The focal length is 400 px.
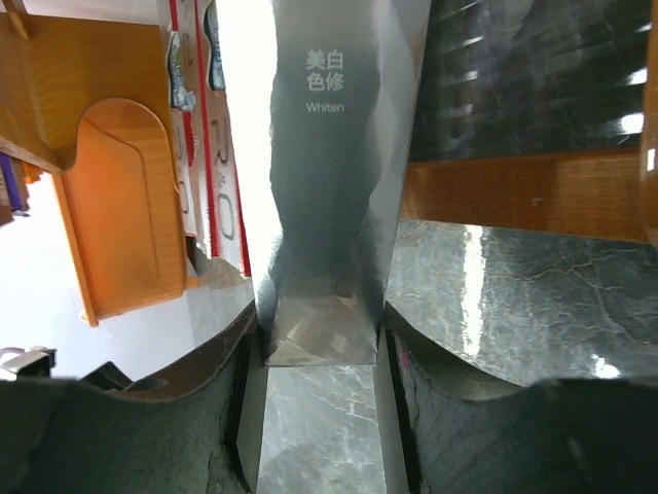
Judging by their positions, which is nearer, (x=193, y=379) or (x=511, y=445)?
(x=511, y=445)

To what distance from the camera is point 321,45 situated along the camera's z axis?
2.88 inches

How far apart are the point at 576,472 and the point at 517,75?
122mm

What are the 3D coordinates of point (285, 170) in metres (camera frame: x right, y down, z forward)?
(-0.009, -0.017, 0.087)

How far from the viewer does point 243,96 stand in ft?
0.260

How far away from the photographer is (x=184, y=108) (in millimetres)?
258

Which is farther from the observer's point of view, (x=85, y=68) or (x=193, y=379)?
(x=85, y=68)

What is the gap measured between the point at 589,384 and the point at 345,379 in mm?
245

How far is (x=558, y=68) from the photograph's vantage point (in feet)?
0.366

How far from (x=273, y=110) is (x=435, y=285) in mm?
120

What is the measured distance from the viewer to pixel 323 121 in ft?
0.265

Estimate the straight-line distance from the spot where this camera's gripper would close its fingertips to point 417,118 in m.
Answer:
0.083

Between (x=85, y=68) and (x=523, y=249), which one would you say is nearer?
(x=523, y=249)

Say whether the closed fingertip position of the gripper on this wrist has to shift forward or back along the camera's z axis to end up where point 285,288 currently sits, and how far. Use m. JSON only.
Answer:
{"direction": "back", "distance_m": 0.044}

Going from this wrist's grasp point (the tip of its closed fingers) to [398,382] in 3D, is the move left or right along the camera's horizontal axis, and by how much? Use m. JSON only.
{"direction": "right", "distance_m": 0.017}

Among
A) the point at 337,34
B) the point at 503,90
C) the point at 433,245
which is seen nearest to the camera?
the point at 337,34

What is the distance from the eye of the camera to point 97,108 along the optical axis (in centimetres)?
48.5

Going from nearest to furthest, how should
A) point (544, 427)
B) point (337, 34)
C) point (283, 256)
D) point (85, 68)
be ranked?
point (544, 427), point (337, 34), point (283, 256), point (85, 68)

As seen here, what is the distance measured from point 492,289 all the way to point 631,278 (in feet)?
0.154

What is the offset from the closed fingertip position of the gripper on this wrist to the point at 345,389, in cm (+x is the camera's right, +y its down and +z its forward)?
(1.5, 7.4, 12.0)

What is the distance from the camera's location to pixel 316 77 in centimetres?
7.6

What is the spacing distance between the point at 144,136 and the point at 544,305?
529 mm

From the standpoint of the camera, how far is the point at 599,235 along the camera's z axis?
0.096m

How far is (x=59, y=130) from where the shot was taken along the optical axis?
406 millimetres

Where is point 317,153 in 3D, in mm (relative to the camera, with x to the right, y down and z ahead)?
(-2, -20, 84)

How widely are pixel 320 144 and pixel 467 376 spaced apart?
0.177 ft

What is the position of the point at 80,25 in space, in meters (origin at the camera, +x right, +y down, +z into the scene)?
(-0.250, -0.226, 0.404)
